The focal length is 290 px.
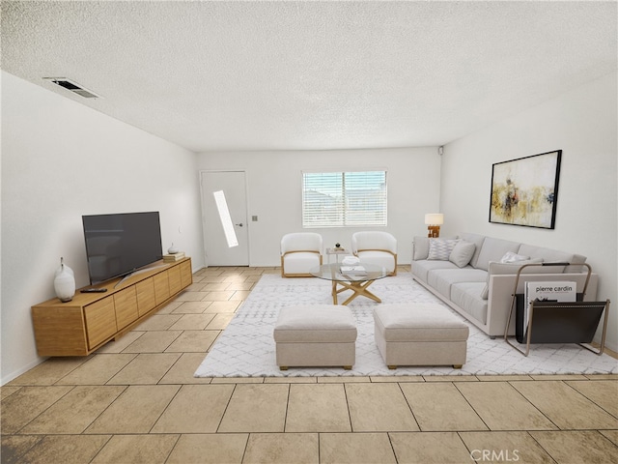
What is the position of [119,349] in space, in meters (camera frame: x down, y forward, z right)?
(1.22, 3.02, -1.97)

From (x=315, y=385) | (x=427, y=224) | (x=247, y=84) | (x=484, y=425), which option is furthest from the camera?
(x=427, y=224)

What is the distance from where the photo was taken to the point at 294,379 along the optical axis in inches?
96.5

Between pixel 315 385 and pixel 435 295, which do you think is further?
pixel 435 295

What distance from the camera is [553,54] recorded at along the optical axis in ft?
7.70

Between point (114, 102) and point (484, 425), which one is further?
point (114, 102)

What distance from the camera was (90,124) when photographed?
11.3 ft

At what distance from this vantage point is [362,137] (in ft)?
17.4

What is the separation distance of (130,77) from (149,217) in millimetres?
1997

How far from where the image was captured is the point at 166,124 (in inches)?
166

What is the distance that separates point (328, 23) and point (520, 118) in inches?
135

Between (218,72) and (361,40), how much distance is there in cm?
126

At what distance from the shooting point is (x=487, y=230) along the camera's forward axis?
15.8 feet

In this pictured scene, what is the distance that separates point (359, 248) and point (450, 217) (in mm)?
2034

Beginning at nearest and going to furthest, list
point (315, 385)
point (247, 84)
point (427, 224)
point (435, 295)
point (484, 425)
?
point (484, 425) < point (315, 385) < point (247, 84) < point (435, 295) < point (427, 224)

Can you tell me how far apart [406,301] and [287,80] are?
3.33m

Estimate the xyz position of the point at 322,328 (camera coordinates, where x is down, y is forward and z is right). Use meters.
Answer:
(0.83, 2.50, 0.11)

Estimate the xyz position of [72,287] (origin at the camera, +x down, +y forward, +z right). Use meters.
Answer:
(0.53, 2.78, -2.26)

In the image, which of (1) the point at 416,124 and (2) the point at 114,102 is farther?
(1) the point at 416,124

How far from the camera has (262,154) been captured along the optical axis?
658 cm

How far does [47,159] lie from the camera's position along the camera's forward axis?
9.36ft

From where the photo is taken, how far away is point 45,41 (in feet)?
6.72

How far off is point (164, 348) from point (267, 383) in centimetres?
131
